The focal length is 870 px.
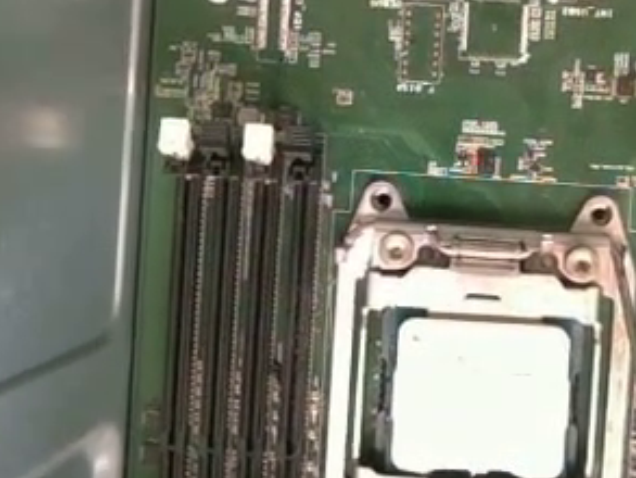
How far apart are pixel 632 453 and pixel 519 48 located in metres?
0.107

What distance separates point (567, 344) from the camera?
208mm

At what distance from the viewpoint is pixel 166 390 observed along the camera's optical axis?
230 mm

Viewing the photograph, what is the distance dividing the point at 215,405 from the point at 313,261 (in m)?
0.045

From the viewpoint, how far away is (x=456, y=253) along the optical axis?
8.39 inches

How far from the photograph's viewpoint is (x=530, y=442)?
21.1cm

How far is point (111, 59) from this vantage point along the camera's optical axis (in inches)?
8.32

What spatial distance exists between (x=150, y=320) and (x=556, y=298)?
104mm

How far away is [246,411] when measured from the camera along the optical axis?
0.750ft

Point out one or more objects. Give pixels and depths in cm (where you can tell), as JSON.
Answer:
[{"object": "thin wire locking lever", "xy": [632, 363]}, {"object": "silver cpu cover", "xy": [476, 259], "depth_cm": 21.2}]

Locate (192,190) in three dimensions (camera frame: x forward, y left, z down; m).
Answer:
(0.224, 0.031, -0.013)

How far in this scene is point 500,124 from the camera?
215mm

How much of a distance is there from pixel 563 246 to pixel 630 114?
0.038 m

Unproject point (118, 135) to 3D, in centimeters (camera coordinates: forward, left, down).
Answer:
(22.0, 4.9, -2.6)

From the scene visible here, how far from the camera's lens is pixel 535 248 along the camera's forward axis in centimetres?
21.0
